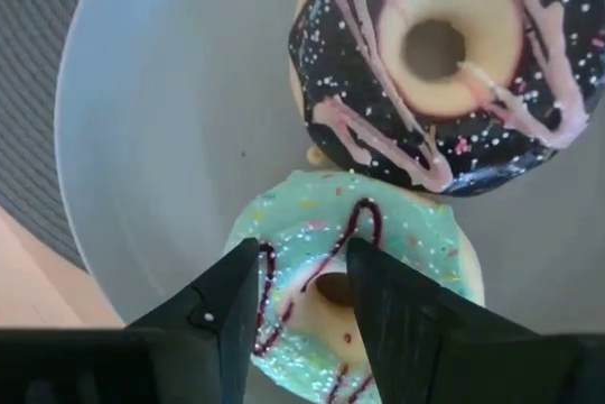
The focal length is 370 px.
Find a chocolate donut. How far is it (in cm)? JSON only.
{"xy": [364, 101], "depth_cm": 9.8}
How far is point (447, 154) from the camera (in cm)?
9.6
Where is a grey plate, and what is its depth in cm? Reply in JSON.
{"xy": [149, 134], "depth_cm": 14.4}
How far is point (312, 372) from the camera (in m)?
0.110
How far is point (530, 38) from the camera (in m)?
0.087
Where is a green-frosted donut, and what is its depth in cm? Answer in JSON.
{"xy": [416, 232], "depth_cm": 10.0}
